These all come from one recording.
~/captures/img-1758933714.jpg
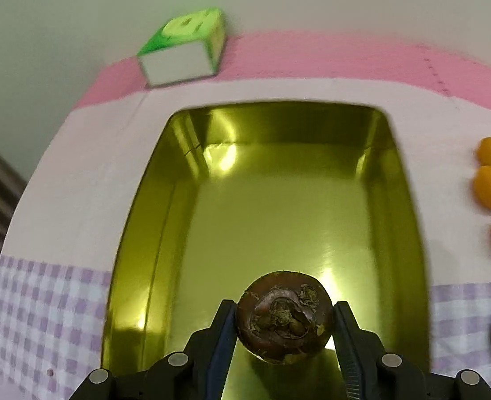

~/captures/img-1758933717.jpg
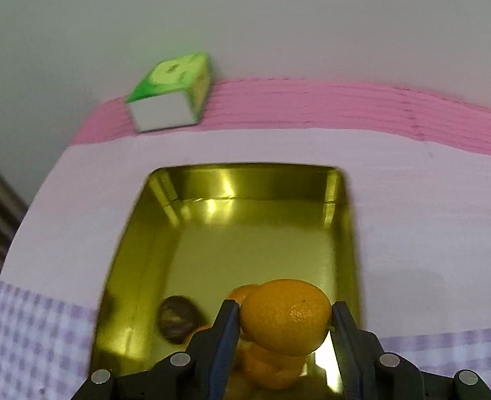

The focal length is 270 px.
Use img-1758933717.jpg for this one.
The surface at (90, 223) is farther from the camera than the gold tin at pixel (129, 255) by 7.3 cm.
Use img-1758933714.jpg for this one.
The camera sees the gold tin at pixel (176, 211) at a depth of 21.8 cm.
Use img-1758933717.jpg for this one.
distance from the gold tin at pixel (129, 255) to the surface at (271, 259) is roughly 11.9 cm
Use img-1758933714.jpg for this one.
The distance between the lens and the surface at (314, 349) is 9.4 cm.
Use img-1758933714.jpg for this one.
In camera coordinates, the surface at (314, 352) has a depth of 9.4 cm.
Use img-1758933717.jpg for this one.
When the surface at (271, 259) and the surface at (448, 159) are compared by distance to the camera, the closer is the surface at (271, 259).
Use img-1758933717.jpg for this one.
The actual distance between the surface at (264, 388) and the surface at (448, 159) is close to 33.1 cm.
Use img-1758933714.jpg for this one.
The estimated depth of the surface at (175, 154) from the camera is 22.3 cm.
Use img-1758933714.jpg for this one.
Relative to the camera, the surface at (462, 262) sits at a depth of 15.5 cm.
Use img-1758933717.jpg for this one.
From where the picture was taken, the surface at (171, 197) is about 26.9 cm away.
